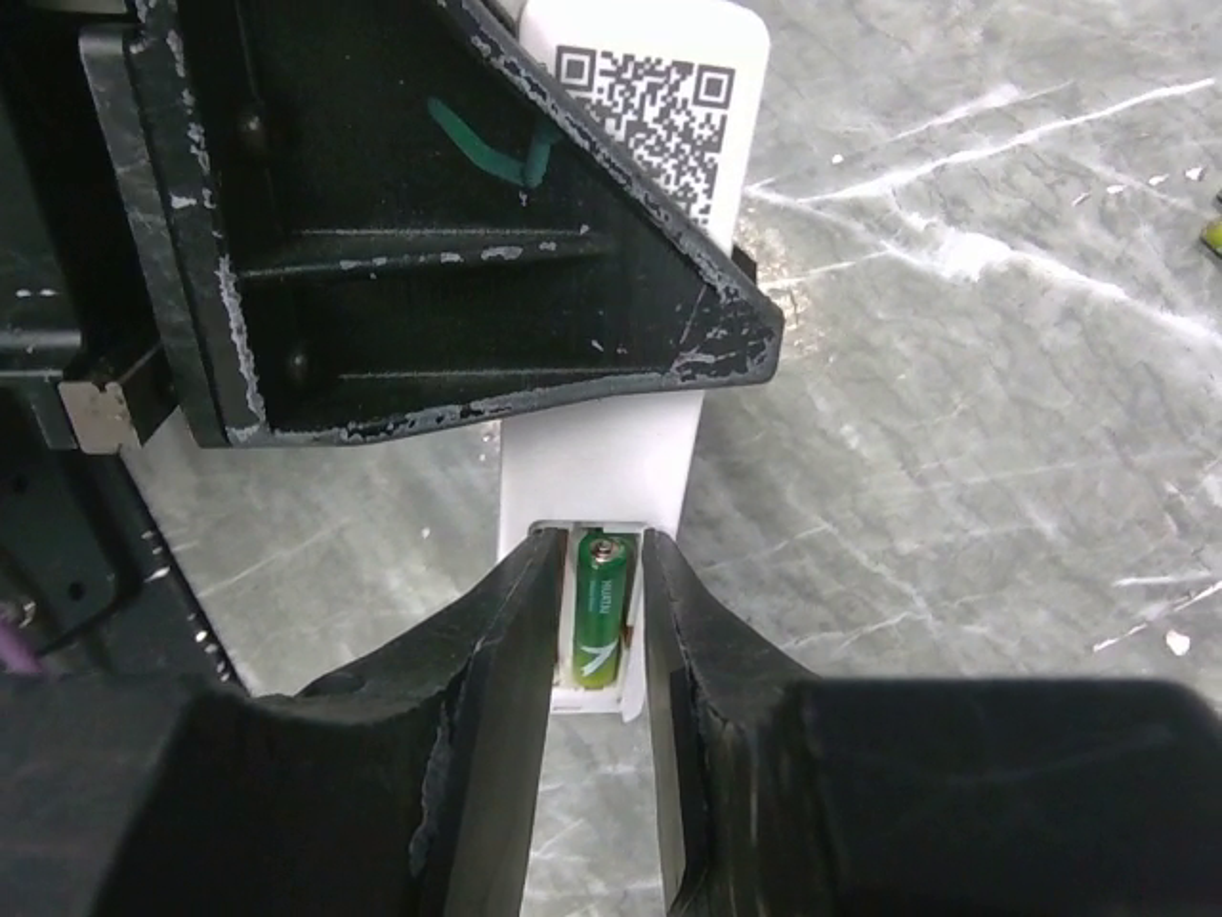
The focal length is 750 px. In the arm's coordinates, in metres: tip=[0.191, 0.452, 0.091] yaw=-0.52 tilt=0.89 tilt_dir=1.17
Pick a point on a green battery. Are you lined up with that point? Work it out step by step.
Green battery: at (604, 554)
Spot straight below the gripper: (598, 547)
Gap right in the picture ≈ 0.002 m
Gap up in the picture ≈ -0.001 m
Picture right, in the arm's axes = (cos(yaw), sin(yaw)) = (cos(-0.52), sin(-0.52)) = (0.868, -0.497)
Picture up, in the arm's axes = (-sin(yaw), cos(yaw)) = (0.497, 0.868)
Move = gap right × picture right + gap up × picture up = 0.002 × (0.868, -0.497) + (-0.001) × (0.497, 0.868) = (0.001, -0.002) m
New position = tip + move = (0.191, 0.452) + (0.001, -0.002) = (0.192, 0.450) m
Length of the move = √(0.001² + (-0.002)²) = 0.002 m
Lined up (within 0.02 m)? 0.002 < 0.02, so yes
